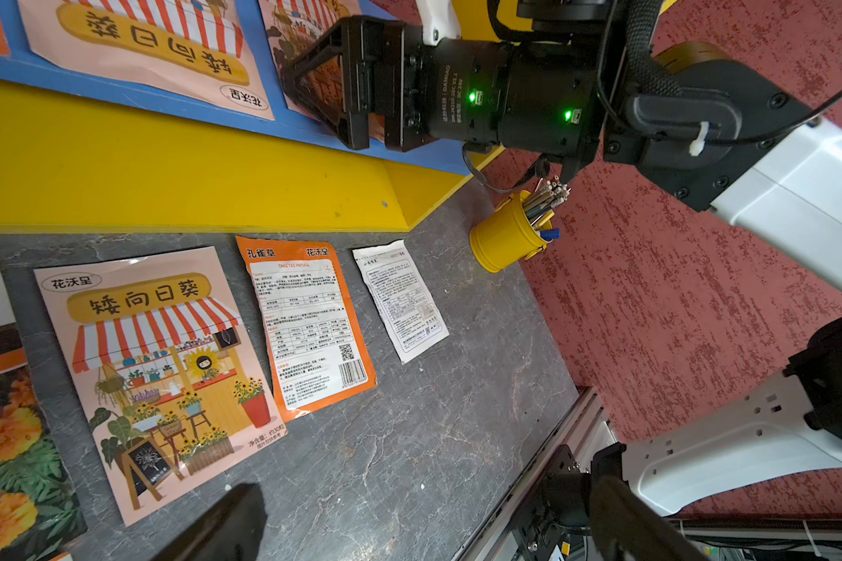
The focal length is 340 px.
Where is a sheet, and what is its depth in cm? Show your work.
Position in the image: (180, 410)
Edge pixels: (125, 259), (206, 480)
Size in pixels = √((206 - 125)² + (480 - 259)²) = 235 px
Real size ≈ 17.2 cm
Distance = focal length × real size / size in pixels = 340 × 17.2 / 235 = 24.9 cm
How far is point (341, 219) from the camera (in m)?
0.429
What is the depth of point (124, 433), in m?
0.234
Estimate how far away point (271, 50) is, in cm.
25.7
